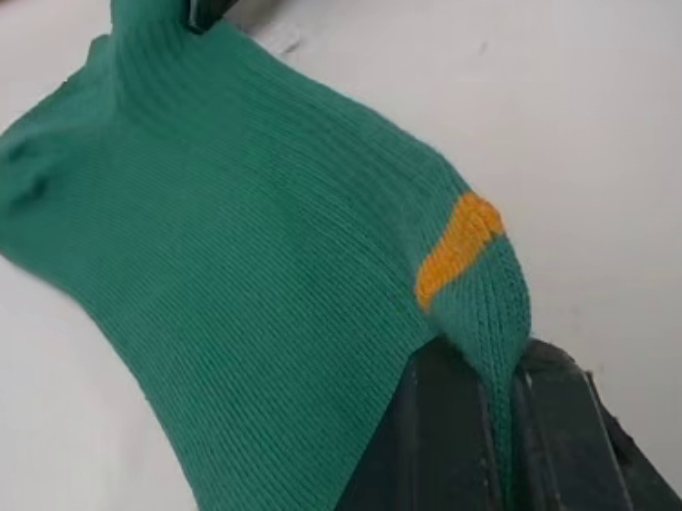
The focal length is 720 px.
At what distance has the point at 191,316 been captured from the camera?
14.2cm

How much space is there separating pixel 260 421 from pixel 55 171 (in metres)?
0.111

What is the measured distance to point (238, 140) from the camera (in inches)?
6.58

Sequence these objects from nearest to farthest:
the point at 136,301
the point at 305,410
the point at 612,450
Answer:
the point at 612,450 → the point at 305,410 → the point at 136,301

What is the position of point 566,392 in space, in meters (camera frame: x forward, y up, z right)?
(0.071, -0.014, 0.023)

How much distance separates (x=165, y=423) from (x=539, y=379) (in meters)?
0.084

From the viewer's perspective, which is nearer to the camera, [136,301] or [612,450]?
[612,450]

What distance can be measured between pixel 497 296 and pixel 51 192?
147mm

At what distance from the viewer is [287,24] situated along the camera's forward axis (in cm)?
23.8

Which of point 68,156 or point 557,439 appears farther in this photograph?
point 68,156

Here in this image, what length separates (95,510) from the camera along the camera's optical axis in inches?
6.01

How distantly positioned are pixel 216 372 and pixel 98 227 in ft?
0.220

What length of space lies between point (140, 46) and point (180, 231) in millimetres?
62

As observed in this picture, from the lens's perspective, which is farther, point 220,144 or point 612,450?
point 220,144

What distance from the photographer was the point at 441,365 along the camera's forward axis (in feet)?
0.249

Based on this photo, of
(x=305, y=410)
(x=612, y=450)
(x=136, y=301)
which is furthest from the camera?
(x=136, y=301)

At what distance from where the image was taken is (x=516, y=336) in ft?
0.259

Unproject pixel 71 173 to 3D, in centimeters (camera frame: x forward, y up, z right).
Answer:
(19.5, 2.1, -7.0)

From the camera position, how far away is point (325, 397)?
0.375 ft

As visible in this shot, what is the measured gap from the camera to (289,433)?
115 mm

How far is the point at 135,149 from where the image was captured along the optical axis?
188 mm

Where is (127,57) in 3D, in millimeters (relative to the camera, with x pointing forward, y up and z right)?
(195, 52, -55)

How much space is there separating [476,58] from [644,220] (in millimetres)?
69
